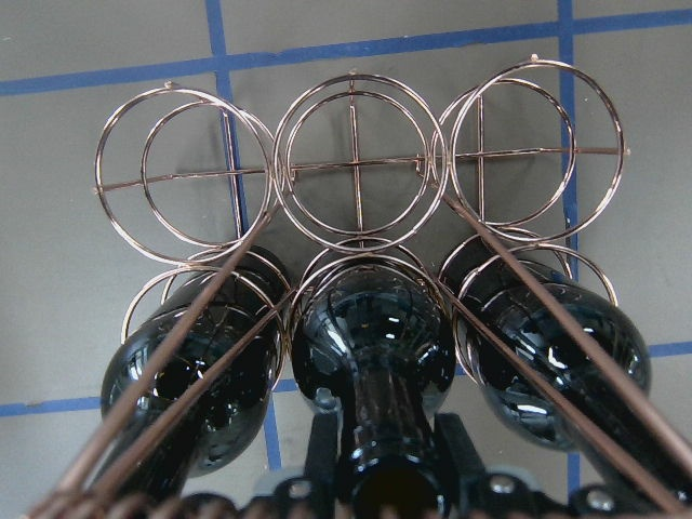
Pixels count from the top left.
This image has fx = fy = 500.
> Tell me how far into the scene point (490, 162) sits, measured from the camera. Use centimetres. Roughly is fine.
36 centimeters.
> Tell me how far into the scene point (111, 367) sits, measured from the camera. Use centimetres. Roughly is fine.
21 centimeters.
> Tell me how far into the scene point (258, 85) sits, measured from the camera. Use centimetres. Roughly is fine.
35 centimeters.
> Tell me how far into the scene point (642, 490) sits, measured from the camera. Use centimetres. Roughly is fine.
14 centimeters.
